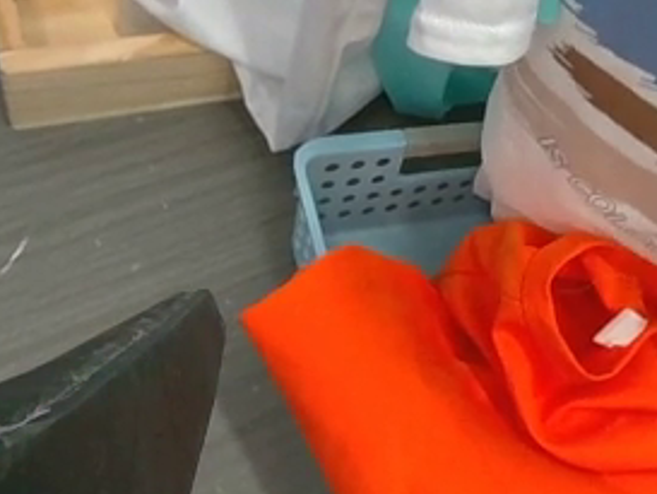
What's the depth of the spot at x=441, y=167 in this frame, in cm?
54.6 centimetres
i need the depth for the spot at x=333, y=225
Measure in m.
0.567 metres
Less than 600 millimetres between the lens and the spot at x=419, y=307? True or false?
true
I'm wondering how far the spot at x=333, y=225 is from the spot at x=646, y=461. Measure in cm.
23.0 centimetres
